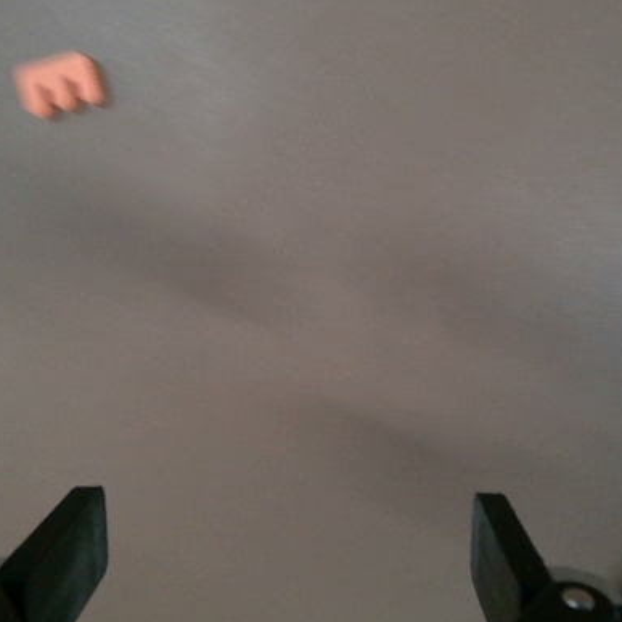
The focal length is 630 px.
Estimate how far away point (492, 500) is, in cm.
14.3
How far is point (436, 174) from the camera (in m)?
0.27
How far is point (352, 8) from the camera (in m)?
0.26
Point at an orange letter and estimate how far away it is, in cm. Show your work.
Position in the image: (61, 85)
Endpoints: (19, 96), (103, 74)
Apparent span = √((103 - 19)² + (96 - 74)²) = 87 px
Real span ≈ 3.8 cm
Distance = focal length × real span / apparent span = 630 × 3.8 / 87 = 27.5 cm
